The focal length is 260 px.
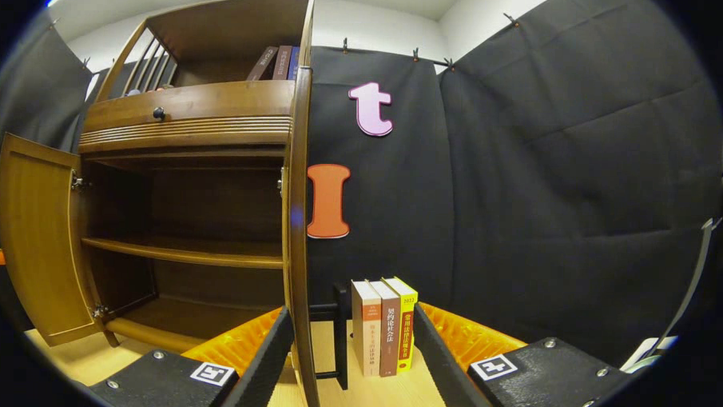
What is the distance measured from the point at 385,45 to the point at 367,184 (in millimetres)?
1509

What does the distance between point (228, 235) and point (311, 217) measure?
33.5 cm

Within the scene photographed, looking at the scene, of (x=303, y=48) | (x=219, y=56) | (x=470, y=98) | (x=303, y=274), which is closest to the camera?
(x=303, y=274)

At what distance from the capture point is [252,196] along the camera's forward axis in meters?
0.722

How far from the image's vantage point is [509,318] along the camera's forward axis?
0.735 metres

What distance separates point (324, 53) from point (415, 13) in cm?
169.7

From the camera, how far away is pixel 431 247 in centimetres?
103.6

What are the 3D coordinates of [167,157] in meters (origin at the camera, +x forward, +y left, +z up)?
(0.391, 0.384, 0.097)

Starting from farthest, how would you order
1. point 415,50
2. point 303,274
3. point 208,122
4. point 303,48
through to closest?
point 415,50 > point 303,48 > point 208,122 > point 303,274

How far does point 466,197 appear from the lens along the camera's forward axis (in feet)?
3.435

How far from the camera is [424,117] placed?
3.586ft

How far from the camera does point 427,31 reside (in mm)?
1813

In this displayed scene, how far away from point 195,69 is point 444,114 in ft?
3.763

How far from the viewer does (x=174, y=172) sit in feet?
2.182

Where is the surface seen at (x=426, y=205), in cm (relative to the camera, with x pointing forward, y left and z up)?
(104.9, -27.3, -1.3)

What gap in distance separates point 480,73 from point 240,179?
3.708ft

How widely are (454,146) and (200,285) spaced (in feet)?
3.976

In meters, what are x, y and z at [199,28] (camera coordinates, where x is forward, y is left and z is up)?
(0.538, 0.550, 0.672)

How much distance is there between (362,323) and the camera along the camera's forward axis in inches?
20.39

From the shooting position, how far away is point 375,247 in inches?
39.35

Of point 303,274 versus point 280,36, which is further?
point 280,36

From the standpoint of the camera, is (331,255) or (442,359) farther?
(331,255)

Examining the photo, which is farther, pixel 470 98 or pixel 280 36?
pixel 470 98
